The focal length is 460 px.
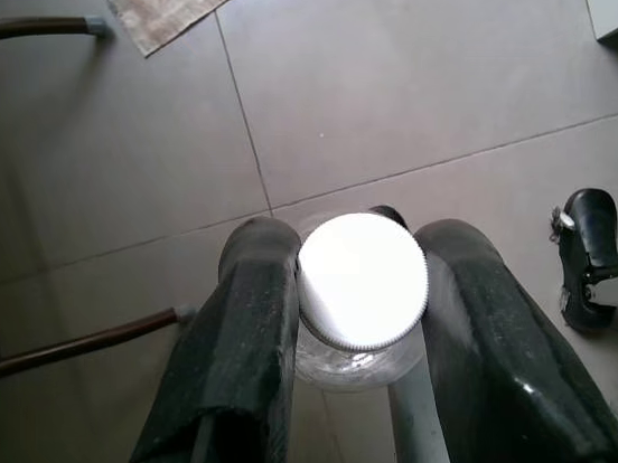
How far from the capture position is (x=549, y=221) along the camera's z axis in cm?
62.0

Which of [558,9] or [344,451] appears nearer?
[558,9]

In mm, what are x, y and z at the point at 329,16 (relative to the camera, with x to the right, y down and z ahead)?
(29, -297, 613)

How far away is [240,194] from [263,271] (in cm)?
59.5

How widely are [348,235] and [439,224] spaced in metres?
0.020

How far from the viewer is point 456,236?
0.085m

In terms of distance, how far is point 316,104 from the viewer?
63.2 cm

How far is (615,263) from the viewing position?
1.851ft

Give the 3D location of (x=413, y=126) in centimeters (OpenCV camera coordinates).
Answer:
(14.7, -14.6, 62.3)

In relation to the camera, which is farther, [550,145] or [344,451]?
[344,451]

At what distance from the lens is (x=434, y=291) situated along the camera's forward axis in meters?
0.082

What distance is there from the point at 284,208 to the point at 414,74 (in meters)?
0.261

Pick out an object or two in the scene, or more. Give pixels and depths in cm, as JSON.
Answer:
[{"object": "white lid", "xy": [363, 281], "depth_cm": 8.6}, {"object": "grey tiled floor", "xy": [413, 76], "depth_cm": 61.4}]

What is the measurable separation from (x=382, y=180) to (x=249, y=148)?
195mm

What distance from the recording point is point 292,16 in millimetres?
618

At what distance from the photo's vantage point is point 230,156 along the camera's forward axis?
65.4cm

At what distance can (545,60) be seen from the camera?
1.959ft

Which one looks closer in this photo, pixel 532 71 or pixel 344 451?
pixel 532 71
